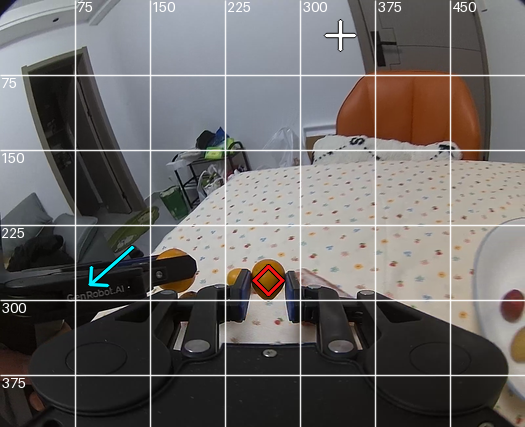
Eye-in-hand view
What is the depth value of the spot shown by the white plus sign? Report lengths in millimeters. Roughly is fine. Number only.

1186

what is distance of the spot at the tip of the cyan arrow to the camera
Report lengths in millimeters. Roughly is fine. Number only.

99

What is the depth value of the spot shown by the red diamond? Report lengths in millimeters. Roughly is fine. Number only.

132

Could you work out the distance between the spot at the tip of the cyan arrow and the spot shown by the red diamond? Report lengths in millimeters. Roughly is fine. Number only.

99

